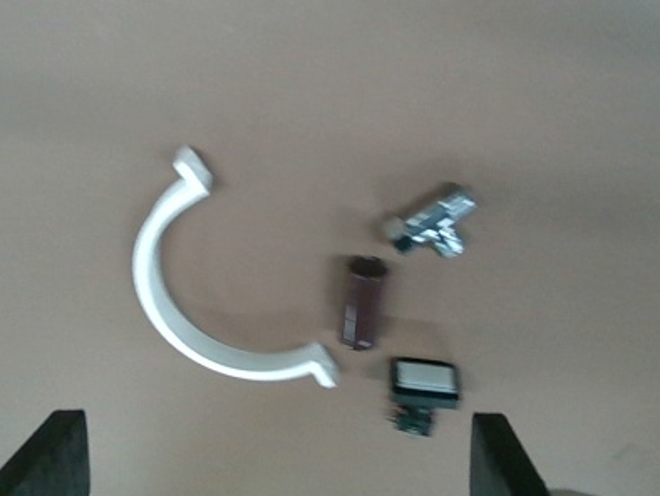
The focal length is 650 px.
(1) Check which of the small white-faced switch at (x=422, y=391) and point (x=592, y=136) is farther from the camera.
Solution: Looking at the small white-faced switch at (x=422, y=391) and point (x=592, y=136), the one further back is the small white-faced switch at (x=422, y=391).
(2) Check which of the metal fitting at (x=438, y=220) and point (x=355, y=483) is farther from the camera.
Solution: Looking at the metal fitting at (x=438, y=220) and point (x=355, y=483), the one further back is point (x=355, y=483).
(3) Check which of point (x=431, y=230) and point (x=47, y=409) is farther from the camera.
Solution: Looking at point (x=431, y=230) and point (x=47, y=409), the one further back is point (x=47, y=409).
(4) Check which of point (x=627, y=495) and point (x=495, y=456) is farther from the camera.
Solution: Looking at point (x=627, y=495) and point (x=495, y=456), the one further back is point (x=627, y=495).
(5) camera to point (x=364, y=217) distance pls
Solution: The camera is separated from point (x=364, y=217) by 444 mm.
